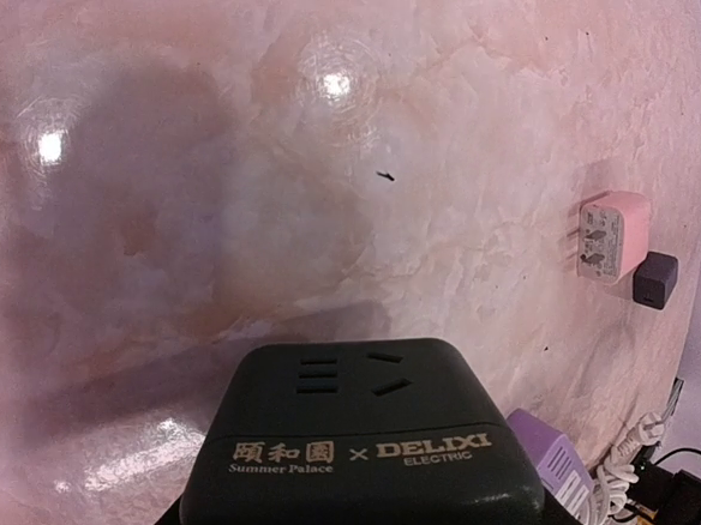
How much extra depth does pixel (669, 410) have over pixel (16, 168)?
Estimated 19 inches.
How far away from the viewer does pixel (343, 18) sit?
That's 4 inches.
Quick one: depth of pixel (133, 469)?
Somewhere near 4 inches.
